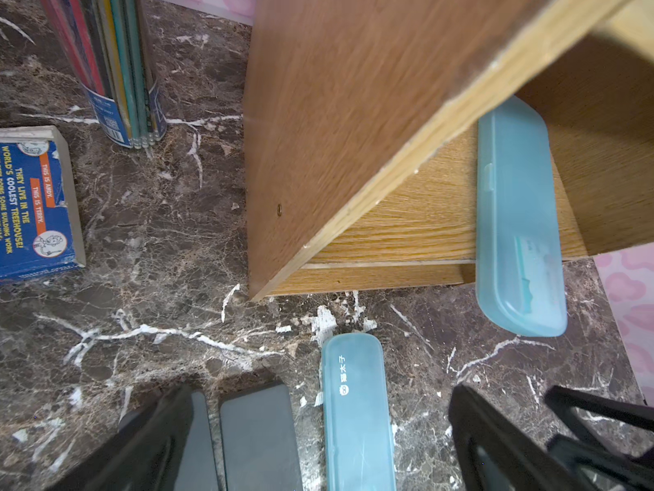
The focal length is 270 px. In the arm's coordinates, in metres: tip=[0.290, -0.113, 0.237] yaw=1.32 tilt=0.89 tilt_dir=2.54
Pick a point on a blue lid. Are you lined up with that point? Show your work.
Blue lid: at (520, 293)
Spot straight below the gripper: (236, 368)
Error right in the picture ~ 0.167 m
Error up in the picture ~ 0.051 m
Picture right, in the arm's axes = (cos(yaw), sin(yaw)) = (cos(1.32), sin(1.32)) = (0.248, 0.969)
Picture up, in the arm's axes = (-sin(yaw), cos(yaw)) = (-0.969, 0.248)
Move = error right * picture right + error up * picture up = 0.167 * (0.248, 0.969) + 0.051 * (-0.969, 0.248) = (-0.008, 0.174) m
Target = tip + move = (0.290, -0.113) + (-0.008, 0.174) = (0.282, 0.061) m
Distance to move = sqrt((-0.008)**2 + 0.174**2) = 0.174 m
Lined up (within 0.02 m)? 0.174 >= 0.02, so no
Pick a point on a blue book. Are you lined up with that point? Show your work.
Blue book: at (8, 224)
Spot straight below the gripper: (236, 368)
Error right in the picture ~ -0.204 m
Error up in the picture ~ 0.113 m
Picture right, in the arm's axes = (cos(yaw), sin(yaw)) = (cos(1.32), sin(1.32)) = (0.248, 0.969)
Picture up, in the arm's axes = (-sin(yaw), cos(yaw)) = (-0.969, 0.248)
Move = error right * picture right + error up * picture up = -0.204 * (0.248, 0.969) + 0.113 * (-0.969, 0.248) = (-0.160, -0.170) m
Target = tip + move = (0.290, -0.113) + (-0.160, -0.170) = (0.130, -0.283) m
Distance to move = sqrt((-0.160)**2 + (-0.170)**2) = 0.233 m
Lined up (within 0.02 m)? 0.233 >= 0.02, so no
